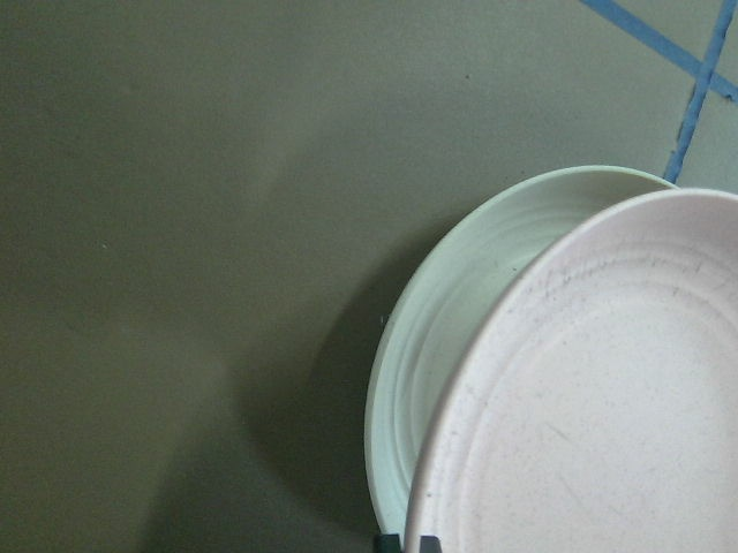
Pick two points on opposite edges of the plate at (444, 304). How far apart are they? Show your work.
Physical span ≈ 15.6 cm
Edge pixels: (365, 458), (591, 166)
Span in pixels = √((591 - 365)² + (458 - 166)²) = 369 px
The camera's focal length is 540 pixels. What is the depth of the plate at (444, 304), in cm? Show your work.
Distance = focal length · physical span / span in pixels = 540 · 15.6 / 369 = 22.8 cm
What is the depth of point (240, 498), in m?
0.233
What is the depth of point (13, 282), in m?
0.199
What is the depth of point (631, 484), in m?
0.205
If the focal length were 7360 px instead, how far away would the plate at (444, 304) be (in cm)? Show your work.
Distance = focal length · physical span / span in pixels = 7360 · 15.6 / 369 = 311.2 cm
